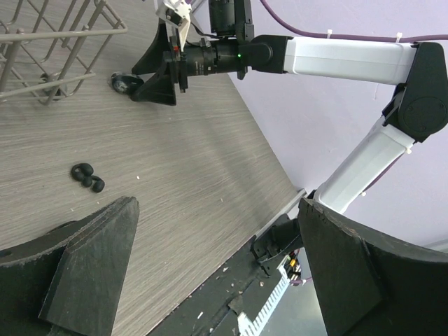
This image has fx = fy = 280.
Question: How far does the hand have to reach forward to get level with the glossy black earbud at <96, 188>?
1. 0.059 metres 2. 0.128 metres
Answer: 2. 0.128 metres

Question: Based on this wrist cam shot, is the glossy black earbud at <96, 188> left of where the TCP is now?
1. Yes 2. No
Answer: 1. Yes

